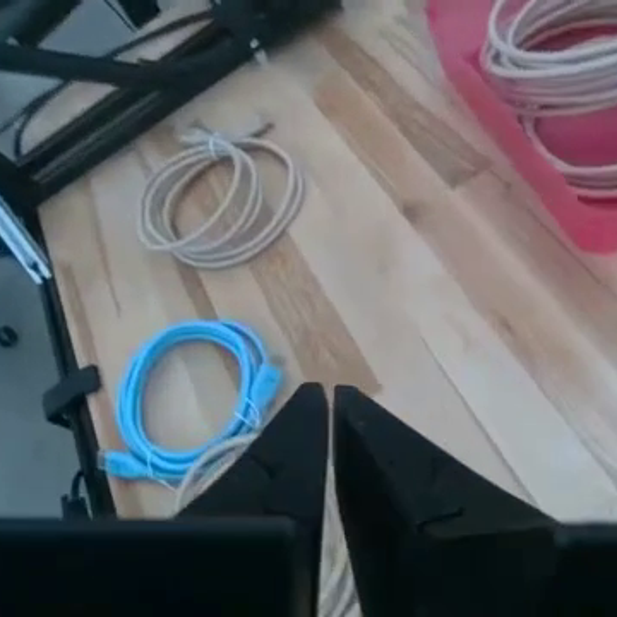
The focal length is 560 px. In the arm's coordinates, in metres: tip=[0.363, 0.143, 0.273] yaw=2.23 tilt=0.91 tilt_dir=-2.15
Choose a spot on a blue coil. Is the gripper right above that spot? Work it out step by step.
Blue coil: at (192, 398)
Where the gripper would land: (472, 539)
Gap right in the picture ≈ -0.204 m
Gap up in the picture ≈ 0.117 m
Picture right, in the arm's axes = (cos(yaw), sin(yaw)) = (cos(2.23), sin(2.23)) = (-0.612, 0.790)
Picture up, in the arm's axes = (-sin(yaw), cos(yaw)) = (-0.790, -0.612)
Move = gap right × picture right + gap up × picture up = -0.204 × (-0.612, 0.790) + 0.117 × (-0.790, -0.612) = (0.032, -0.233) m
Goal = tip + move = (0.363, 0.143) + (0.032, -0.233) = (0.395, -0.090) m
Distance to move = √(0.032² + (-0.233)²) = 0.235 m
Lined up (within 0.02 m)? 0.235 ≥ 0.02, so no
